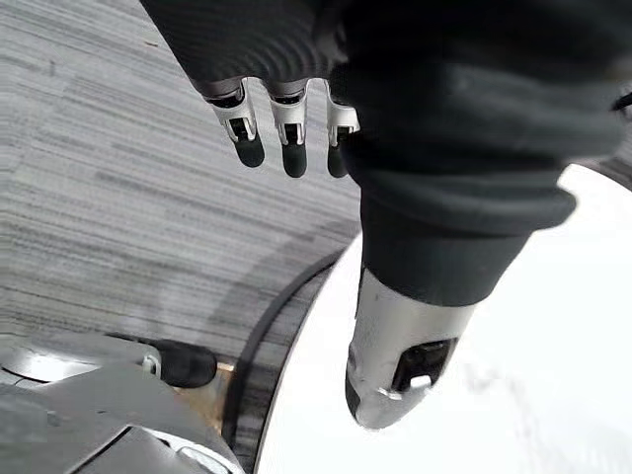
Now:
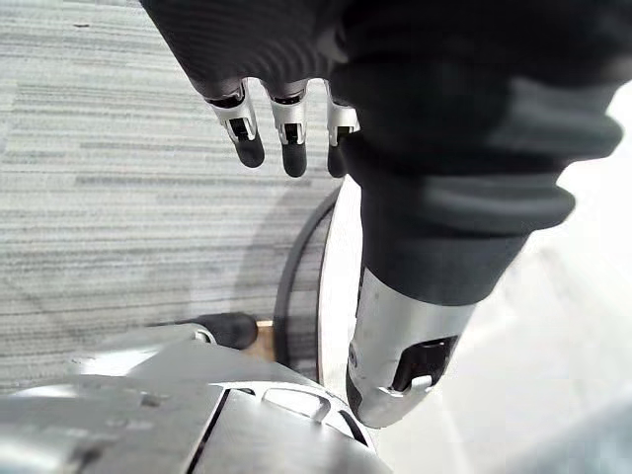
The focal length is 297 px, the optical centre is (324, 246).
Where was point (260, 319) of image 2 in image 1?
[222, 360]
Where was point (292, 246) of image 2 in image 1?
[278, 294]
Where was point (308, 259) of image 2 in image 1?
[289, 312]
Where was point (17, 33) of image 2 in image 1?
[92, 30]
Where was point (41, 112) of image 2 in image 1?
[89, 105]
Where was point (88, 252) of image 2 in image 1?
[80, 245]
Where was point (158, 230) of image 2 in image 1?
[155, 243]
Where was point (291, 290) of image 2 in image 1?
[263, 340]
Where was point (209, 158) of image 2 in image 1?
[227, 190]
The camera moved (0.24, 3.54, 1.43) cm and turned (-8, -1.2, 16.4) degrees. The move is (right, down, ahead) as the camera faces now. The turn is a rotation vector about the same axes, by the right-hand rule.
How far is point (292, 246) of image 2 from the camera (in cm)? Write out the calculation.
In image 1: (278, 294)
Lens distortion: small
Without the rotation = (278, 294) rotated by (8, 1.2, -16.4) degrees = (294, 263)
Shift in y = 263 − 246 = 17 px
Pixels from centre = 263 − 246 = 17 px
Depth = (focal length × move down − pixels from centre × move ahead) ÷ shift = (297 × 3.54 − 17 × 1.43) ÷ 17 = (1051.38 − 24.31) ÷ 17 = 1027.07 ÷ 17 = 60.4 cm
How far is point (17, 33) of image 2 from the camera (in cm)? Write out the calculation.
In image 1: (92, 30)
Lens distortion: too large to triangulate
Depth ≈ 58.4 cm
